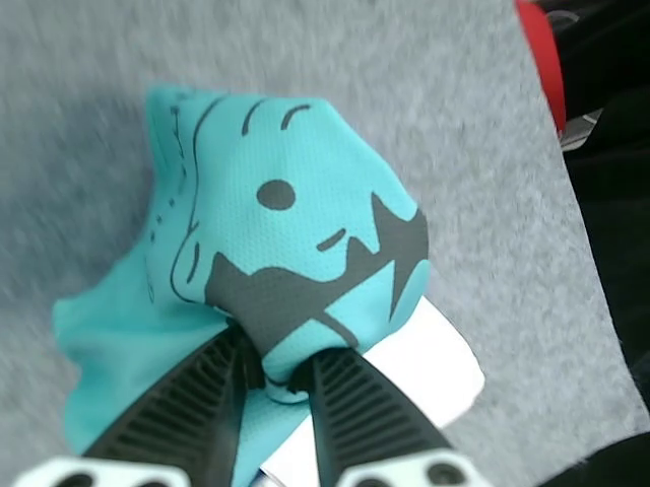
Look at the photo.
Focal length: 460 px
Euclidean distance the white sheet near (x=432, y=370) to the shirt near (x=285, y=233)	22.3 cm.
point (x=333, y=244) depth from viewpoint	12.0 cm.
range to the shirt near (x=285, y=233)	11.9 cm.
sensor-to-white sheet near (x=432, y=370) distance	30.6 cm.
